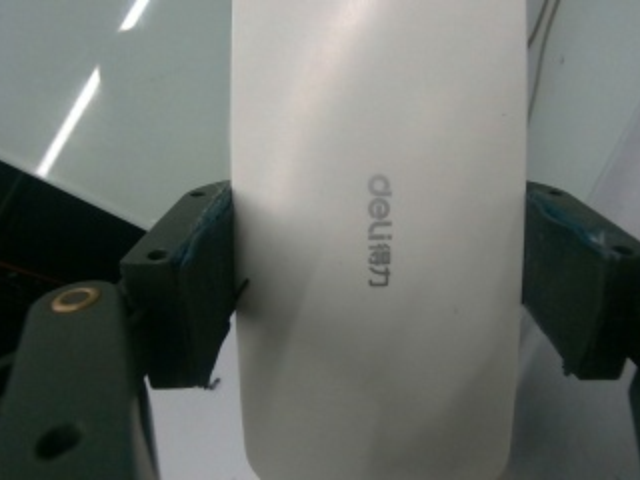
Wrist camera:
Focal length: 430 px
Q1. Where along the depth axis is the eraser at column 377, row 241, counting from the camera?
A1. 3.7 in.

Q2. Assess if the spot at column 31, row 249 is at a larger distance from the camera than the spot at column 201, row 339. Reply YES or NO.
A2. YES.

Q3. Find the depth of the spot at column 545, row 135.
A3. 5.5 in.

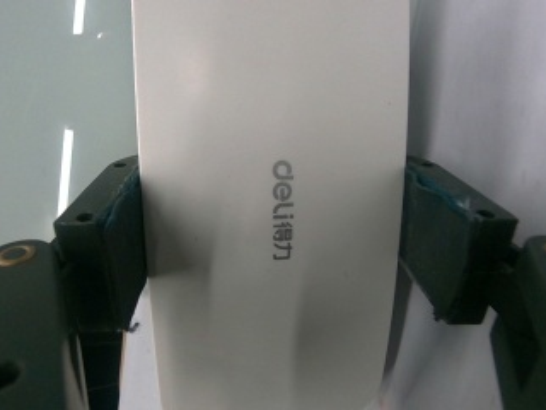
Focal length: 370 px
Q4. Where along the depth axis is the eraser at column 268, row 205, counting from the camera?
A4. 3.4 in.

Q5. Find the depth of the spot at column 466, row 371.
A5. 3.9 in.

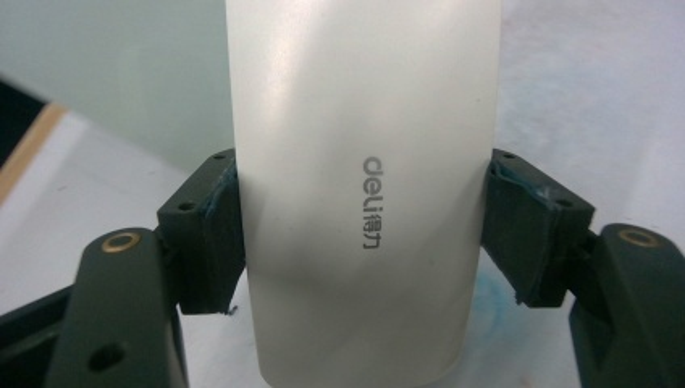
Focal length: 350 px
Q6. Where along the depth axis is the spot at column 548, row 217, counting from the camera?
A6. 2.7 in.

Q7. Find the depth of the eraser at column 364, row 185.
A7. 3.4 in.

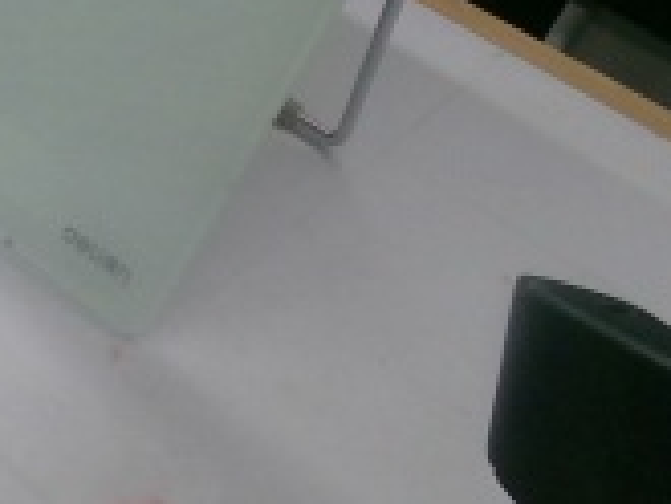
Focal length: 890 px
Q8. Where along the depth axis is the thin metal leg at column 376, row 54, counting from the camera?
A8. 11.7 in.

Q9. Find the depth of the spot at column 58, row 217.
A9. 8.6 in.

